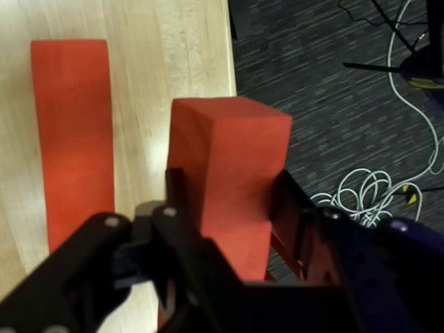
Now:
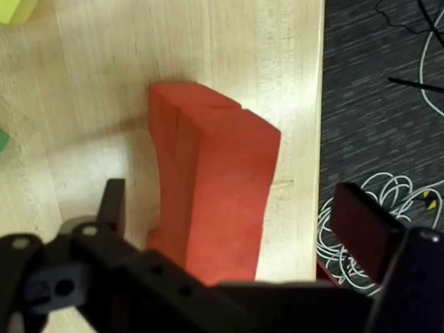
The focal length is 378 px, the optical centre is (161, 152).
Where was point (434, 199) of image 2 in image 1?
[414, 193]
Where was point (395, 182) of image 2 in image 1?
[374, 178]
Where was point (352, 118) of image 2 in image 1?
[325, 115]
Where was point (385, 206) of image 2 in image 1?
[365, 201]
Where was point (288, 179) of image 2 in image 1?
hidden
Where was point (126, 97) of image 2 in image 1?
[14, 56]
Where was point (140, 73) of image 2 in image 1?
[27, 30]
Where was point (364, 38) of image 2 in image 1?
[330, 36]
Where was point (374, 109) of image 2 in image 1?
[346, 105]
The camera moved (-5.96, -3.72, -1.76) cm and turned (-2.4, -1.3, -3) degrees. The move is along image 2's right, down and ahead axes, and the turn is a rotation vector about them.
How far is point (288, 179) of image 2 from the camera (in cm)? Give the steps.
Same point in image 1: hidden, so can't triangulate
Depth by eye ≈ 30.3 cm
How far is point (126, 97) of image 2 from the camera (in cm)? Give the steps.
Same point in image 1: (14, 56)
Lens distortion: small
Without the rotation = (14, 56) rotated by (2.4, 1.3, 3) degrees = (28, 32)
Parallax in x = 28 - 126 = -98 px
Pixels from centre = 28 - 161 = -133 px
Depth = (focal length × move right - pixels from centre × move ahead) / parallax = (378 × (-5.96) - (-133) × (-1.76)) / (-98) = (-2252.88 - 234.08) / (-98) = -2486.96 / (-98) = 25.4 cm
